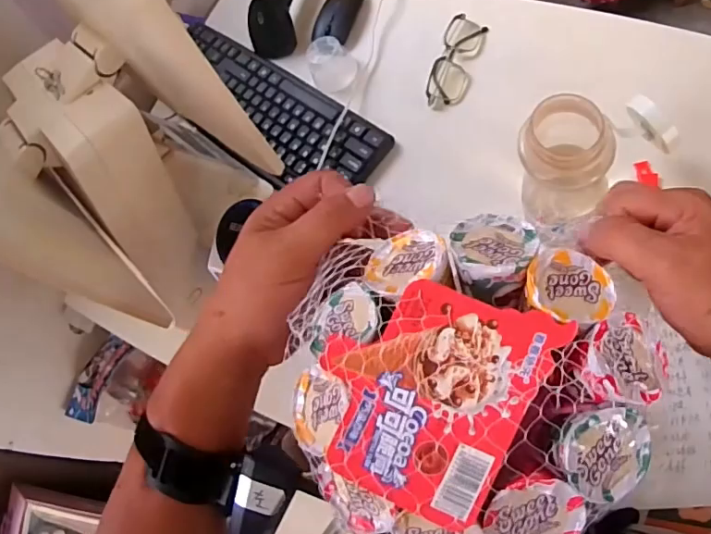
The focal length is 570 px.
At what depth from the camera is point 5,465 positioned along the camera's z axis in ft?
2.929

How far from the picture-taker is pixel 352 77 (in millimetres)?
708

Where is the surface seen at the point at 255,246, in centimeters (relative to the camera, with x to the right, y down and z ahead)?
(-5.8, -1.1, 33.1)

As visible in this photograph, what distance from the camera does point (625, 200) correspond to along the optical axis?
0.286 meters

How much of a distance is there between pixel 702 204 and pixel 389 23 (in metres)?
0.567

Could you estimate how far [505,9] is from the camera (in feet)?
2.207

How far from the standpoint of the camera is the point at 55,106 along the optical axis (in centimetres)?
45.7

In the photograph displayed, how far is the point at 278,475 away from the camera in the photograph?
32.4 cm

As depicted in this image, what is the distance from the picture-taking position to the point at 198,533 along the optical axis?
32.7 centimetres

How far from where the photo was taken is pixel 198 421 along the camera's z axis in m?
0.323

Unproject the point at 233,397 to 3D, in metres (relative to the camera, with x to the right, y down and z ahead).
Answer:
(-0.076, 0.080, 0.337)

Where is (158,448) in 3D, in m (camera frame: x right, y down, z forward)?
(-0.122, 0.110, 0.319)

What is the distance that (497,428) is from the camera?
24.6 cm
